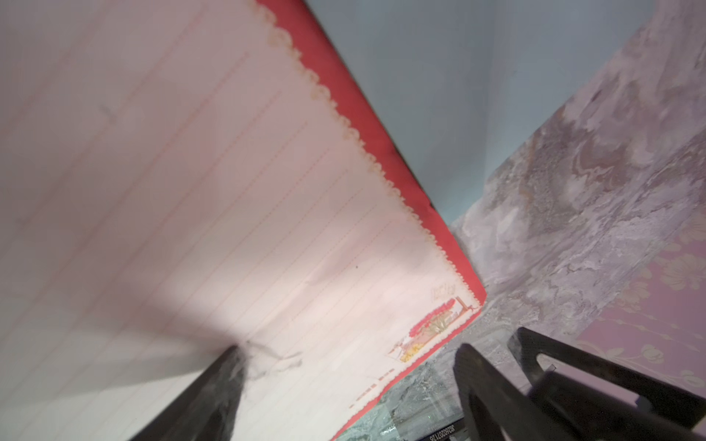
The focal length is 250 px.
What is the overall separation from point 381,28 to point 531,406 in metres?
0.10

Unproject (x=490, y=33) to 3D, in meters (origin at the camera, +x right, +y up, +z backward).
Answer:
(0.041, 0.051, -0.073)

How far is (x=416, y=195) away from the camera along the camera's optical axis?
0.09 meters

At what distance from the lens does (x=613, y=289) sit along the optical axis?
0.34 metres

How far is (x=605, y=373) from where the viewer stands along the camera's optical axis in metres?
0.13

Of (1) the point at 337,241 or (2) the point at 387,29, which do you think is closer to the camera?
(2) the point at 387,29

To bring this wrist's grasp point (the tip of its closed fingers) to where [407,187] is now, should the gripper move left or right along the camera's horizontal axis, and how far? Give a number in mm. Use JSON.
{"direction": "right", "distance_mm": 21}

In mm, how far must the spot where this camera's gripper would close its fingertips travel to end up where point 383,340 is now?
51

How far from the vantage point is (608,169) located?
5.89 inches

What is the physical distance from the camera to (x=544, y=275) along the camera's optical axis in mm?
195

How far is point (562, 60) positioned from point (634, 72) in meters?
0.06

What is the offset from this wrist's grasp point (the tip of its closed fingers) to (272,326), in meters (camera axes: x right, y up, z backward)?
(-0.031, 0.010, -0.002)

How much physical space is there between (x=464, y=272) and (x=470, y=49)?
0.341ft

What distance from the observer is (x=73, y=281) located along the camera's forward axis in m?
0.06

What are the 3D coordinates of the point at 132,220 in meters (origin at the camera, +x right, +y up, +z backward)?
(-0.052, -0.001, -0.059)

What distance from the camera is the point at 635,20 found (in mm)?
95

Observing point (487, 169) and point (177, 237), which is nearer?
point (177, 237)

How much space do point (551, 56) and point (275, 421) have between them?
0.20 metres

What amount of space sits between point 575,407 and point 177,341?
119 millimetres

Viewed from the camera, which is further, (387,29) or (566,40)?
(566,40)

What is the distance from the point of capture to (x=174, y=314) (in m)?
0.08

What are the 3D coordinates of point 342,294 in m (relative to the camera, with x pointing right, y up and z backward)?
(-0.003, -0.031, -0.105)

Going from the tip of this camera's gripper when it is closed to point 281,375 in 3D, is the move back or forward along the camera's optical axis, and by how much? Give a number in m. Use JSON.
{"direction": "forward", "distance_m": 0.022}

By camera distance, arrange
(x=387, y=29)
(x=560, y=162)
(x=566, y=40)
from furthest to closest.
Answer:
1. (x=560, y=162)
2. (x=566, y=40)
3. (x=387, y=29)

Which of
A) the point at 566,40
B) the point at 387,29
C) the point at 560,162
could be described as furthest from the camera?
the point at 560,162

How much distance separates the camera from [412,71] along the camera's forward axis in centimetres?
6.9

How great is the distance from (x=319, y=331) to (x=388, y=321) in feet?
0.13
